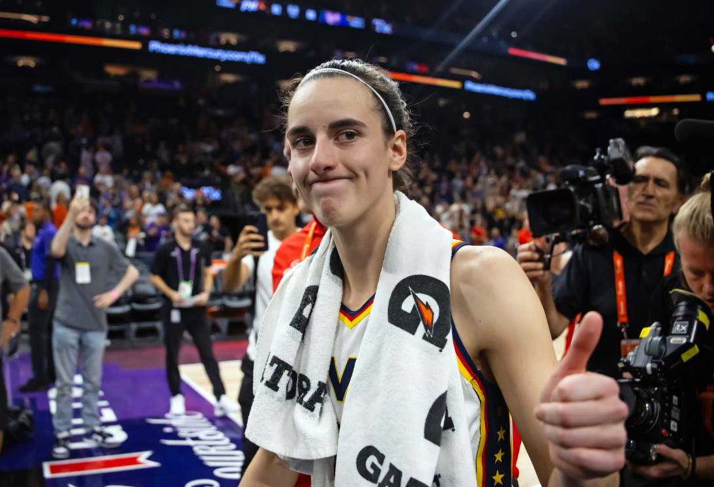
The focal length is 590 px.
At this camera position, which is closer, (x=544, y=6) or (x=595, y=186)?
(x=595, y=186)

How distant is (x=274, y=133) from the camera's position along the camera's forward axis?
18.9m

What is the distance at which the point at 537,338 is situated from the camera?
1.20 metres

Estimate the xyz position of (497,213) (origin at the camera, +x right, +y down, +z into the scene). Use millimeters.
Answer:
(3485, -747, 14652)

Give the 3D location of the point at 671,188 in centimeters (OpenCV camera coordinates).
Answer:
(147, -26, 275)

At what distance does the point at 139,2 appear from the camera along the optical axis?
720 inches

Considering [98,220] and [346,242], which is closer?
[346,242]

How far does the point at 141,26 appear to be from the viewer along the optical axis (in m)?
17.7

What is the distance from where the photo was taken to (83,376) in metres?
4.69

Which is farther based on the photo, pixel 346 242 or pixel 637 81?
pixel 637 81

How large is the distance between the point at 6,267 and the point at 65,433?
4.36ft

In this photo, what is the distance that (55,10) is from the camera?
16948 millimetres

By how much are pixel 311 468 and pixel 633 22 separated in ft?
91.4

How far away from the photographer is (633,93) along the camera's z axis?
23.9 m

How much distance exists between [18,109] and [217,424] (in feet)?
43.8

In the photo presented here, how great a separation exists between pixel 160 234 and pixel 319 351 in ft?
32.6

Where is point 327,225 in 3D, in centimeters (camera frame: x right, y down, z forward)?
(-7, -4, 141)

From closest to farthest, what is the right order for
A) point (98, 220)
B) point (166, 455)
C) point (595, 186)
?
point (595, 186) → point (166, 455) → point (98, 220)

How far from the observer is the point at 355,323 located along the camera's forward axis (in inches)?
58.0

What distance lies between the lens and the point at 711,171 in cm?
151

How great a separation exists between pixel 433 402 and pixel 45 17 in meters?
19.3

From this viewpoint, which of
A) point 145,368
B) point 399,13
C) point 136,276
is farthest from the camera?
point 399,13

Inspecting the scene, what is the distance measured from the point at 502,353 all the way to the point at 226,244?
391 inches
